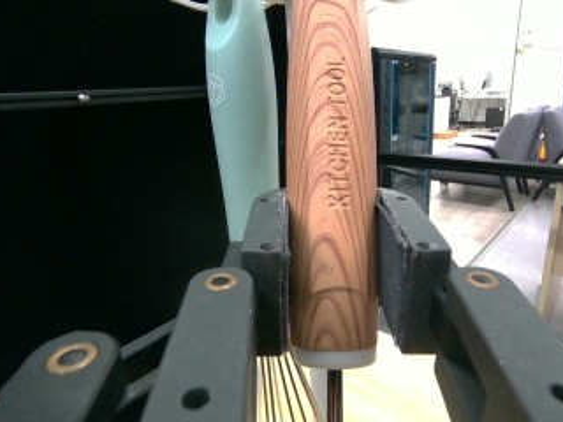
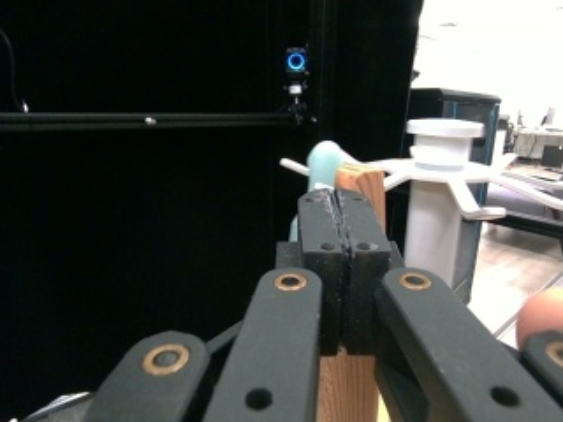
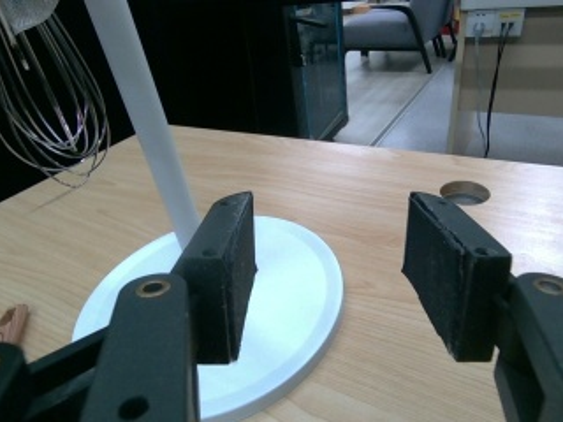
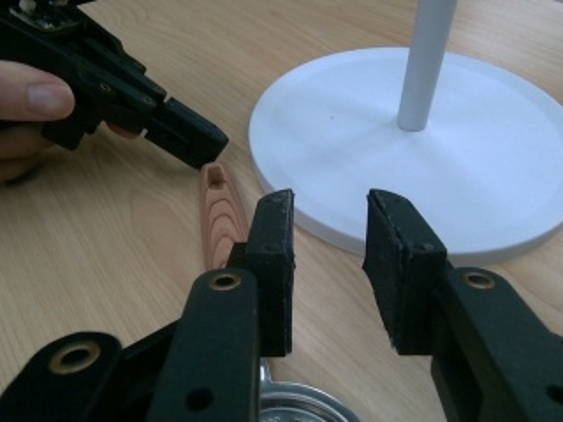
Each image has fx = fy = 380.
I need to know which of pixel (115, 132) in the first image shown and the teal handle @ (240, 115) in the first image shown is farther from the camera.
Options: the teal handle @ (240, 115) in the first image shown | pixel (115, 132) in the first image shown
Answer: pixel (115, 132) in the first image shown
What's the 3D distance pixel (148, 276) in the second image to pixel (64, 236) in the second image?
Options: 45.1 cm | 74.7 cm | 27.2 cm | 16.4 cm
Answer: 27.2 cm
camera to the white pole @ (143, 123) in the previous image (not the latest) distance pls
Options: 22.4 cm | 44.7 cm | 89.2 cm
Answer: 22.4 cm
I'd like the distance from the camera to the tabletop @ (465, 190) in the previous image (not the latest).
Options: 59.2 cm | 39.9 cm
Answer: 39.9 cm
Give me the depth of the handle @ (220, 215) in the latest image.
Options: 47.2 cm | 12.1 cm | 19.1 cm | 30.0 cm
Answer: 19.1 cm
